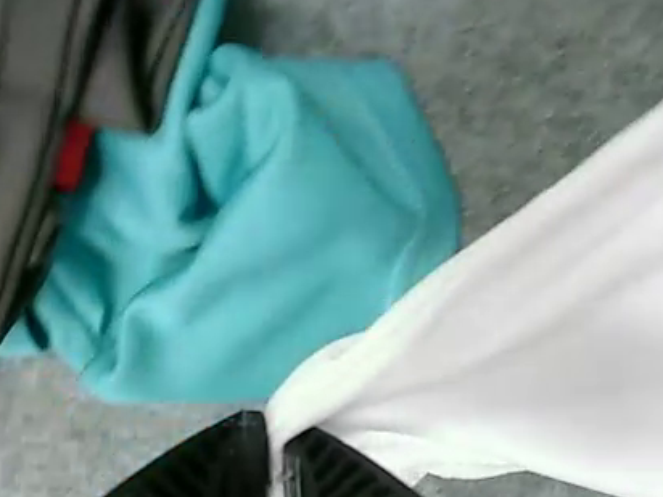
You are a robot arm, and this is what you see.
What's the distance between point (506,69) and point (436,105) (cm)? Tell me briefly.
The distance is about 1.8 cm.
Point (507,129) — depth (cm)? Tell me briefly.
Approximately 19.2 cm.
Under 10 cm from the camera, point (436,105)?
No
Distance between point (510,475) and point (168,174) please
Report lengths in cm. Tell me briefly.
It comes to 14.2 cm.
What's the camera depth reading for point (168,174) (cm)? Tell me briefly.
The depth is 16.9 cm.
